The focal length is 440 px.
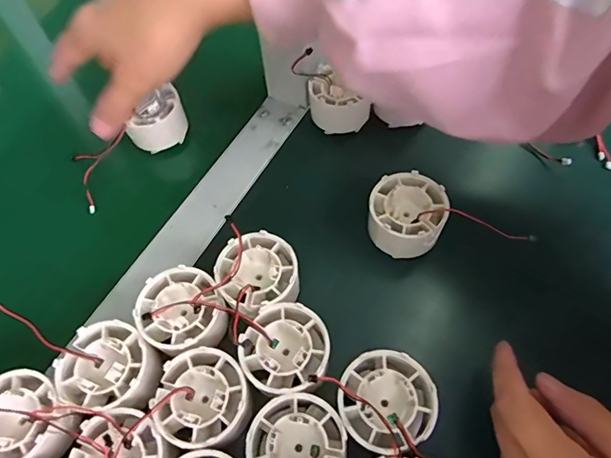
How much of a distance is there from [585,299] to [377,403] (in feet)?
0.626

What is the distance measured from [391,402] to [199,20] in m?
0.239

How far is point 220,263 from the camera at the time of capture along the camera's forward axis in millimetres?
283

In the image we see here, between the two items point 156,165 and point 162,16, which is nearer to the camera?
point 162,16

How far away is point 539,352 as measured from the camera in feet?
1.116

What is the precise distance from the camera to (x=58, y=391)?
24.8cm

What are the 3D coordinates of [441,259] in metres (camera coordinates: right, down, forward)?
(0.119, 0.027, 0.388)

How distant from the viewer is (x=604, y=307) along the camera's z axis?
31.9 centimetres

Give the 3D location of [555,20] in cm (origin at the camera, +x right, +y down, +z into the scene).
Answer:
(11.6, -9.8, 20.7)

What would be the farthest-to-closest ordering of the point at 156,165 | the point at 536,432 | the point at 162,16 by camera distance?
the point at 156,165, the point at 162,16, the point at 536,432

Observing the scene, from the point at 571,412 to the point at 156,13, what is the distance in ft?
0.969

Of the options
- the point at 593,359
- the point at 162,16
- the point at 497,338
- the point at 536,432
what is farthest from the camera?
the point at 497,338

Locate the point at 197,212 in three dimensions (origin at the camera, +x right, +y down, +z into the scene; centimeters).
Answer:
(-8.5, -1.3, 34.8)

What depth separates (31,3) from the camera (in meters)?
0.607

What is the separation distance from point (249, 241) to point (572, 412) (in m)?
0.201

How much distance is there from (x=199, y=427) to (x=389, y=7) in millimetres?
236

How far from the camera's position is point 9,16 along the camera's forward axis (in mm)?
585

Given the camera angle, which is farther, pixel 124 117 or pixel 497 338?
pixel 497 338

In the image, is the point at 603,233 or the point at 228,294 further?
the point at 603,233

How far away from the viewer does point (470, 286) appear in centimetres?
37.4

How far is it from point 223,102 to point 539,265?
30.2 centimetres

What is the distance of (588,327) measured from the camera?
0.325 metres

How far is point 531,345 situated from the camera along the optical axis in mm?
344
